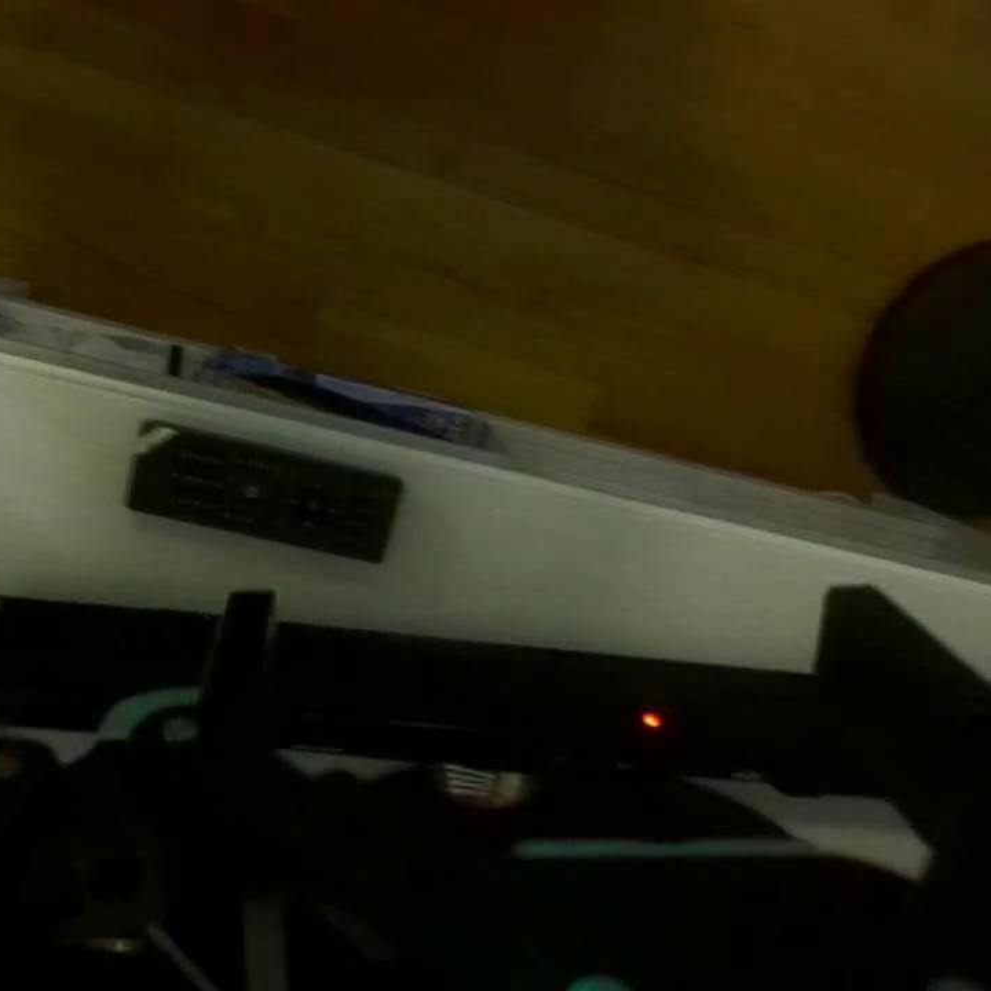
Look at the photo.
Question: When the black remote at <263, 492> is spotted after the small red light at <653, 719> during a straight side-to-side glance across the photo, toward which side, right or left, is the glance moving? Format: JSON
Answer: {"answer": "left"}

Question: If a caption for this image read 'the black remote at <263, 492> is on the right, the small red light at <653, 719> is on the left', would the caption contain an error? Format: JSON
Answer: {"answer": "yes"}

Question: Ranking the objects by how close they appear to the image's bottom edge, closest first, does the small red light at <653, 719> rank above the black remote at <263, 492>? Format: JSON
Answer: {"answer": "yes"}

